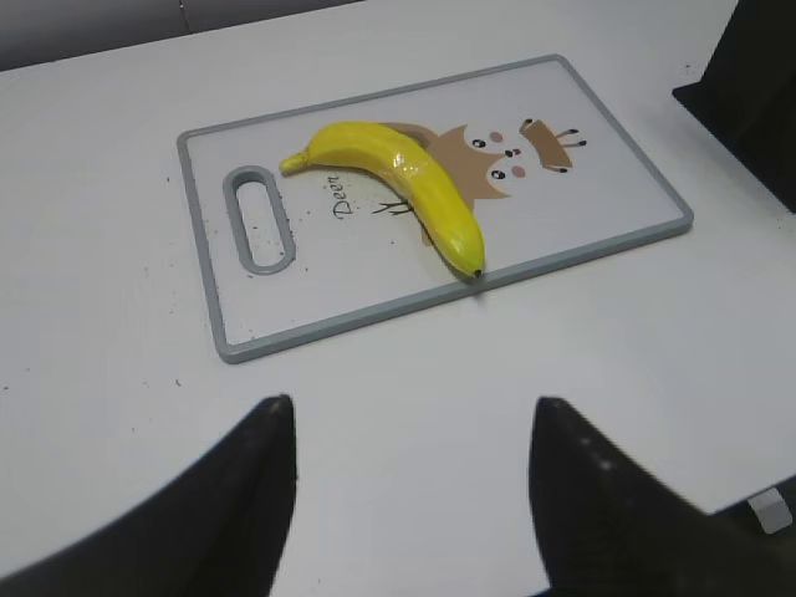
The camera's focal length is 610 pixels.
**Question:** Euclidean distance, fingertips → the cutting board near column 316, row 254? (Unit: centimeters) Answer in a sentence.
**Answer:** Distance from the claw tips to the cutting board near column 316, row 254 is estimated at 32.2 cm.

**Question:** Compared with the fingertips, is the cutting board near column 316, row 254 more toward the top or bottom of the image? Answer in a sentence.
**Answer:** The cutting board near column 316, row 254 is closer to the top edge than the fingertips.

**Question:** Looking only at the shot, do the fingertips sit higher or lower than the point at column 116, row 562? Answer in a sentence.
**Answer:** The fingertips are higher in the shot.

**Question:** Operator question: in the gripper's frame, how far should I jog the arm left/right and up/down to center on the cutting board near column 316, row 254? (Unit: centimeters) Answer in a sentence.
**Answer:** The alignment correction needed for the cutting board near column 316, row 254 in the gripper frame is 6.2 cm to the left and 6.8 cm down.

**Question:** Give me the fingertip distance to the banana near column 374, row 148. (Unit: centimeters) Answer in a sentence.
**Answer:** Measured at the fingertips, my distance to the banana near column 374, row 148 is 35.8 cm.

